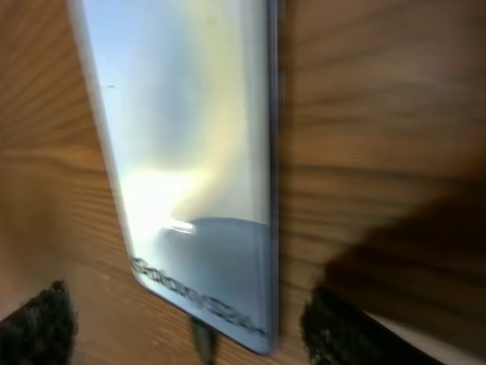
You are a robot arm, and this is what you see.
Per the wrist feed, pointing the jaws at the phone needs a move up.
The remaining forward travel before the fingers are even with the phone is 2.6cm.
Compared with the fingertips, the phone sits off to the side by 0.5cm left.
